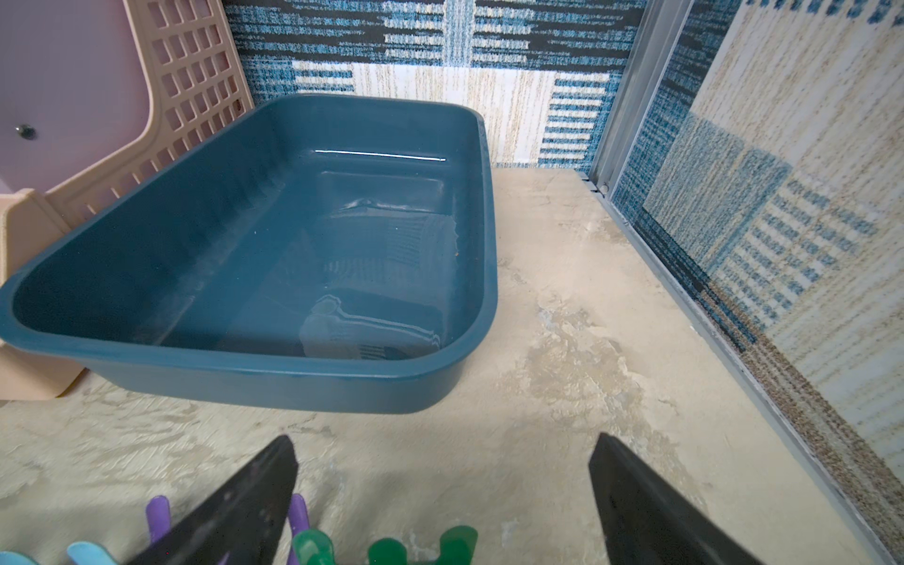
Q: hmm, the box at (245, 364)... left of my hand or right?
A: Hmm, left.
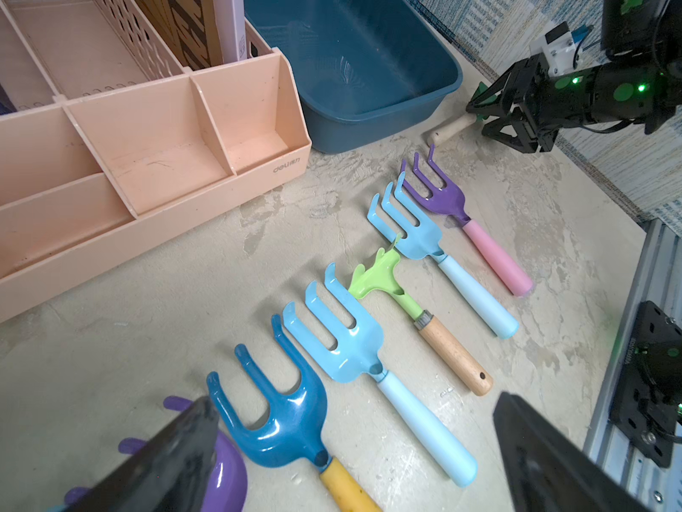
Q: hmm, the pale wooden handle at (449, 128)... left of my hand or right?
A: Hmm, right.
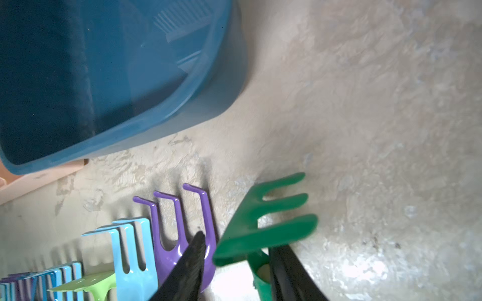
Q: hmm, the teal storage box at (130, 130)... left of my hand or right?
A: Hmm, left.
